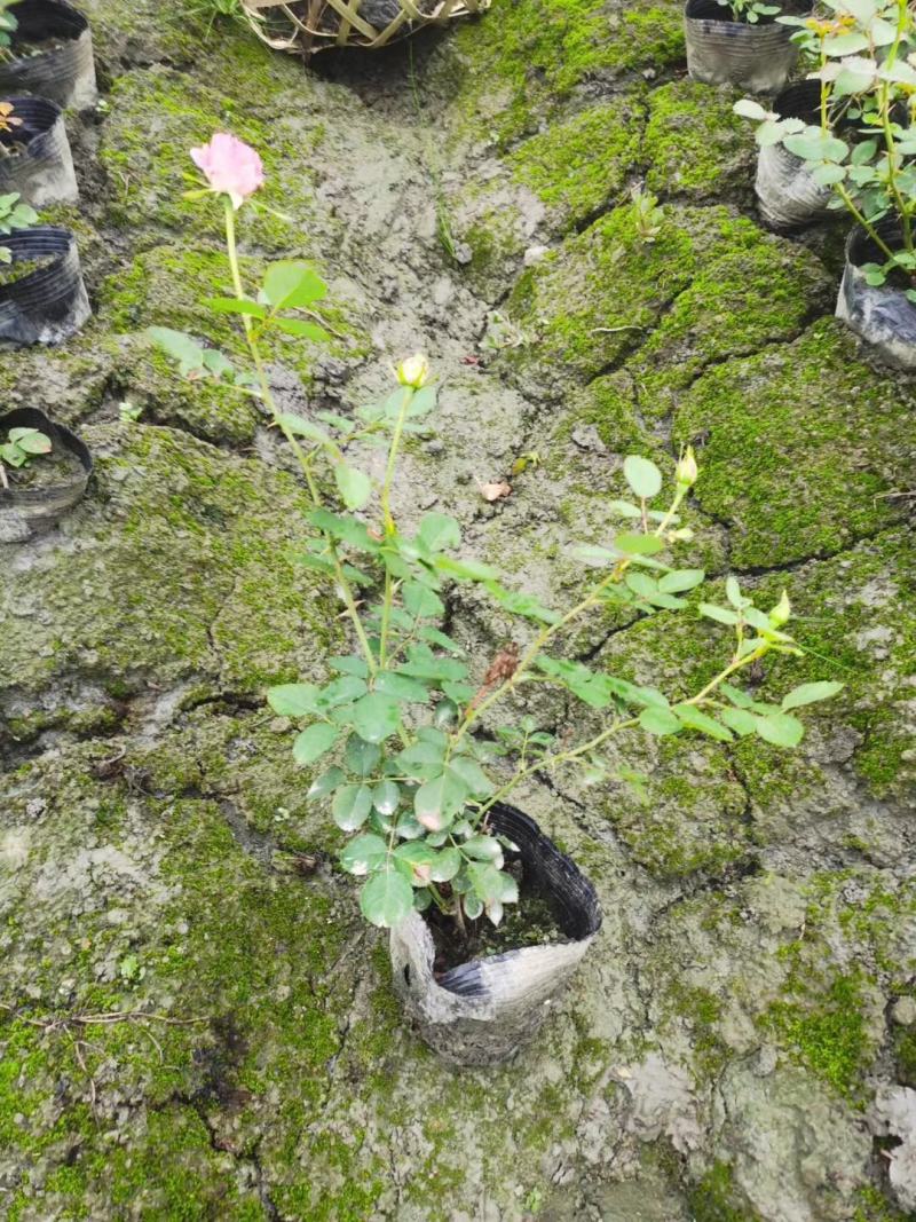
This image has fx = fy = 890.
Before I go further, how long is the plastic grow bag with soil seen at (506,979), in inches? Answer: 6.3
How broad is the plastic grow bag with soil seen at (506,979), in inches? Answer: 4.4
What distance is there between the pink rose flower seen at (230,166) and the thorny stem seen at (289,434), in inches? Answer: 5.1
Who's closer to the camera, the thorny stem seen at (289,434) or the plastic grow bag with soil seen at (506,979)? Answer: thorny stem
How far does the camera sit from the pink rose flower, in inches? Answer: 17.0
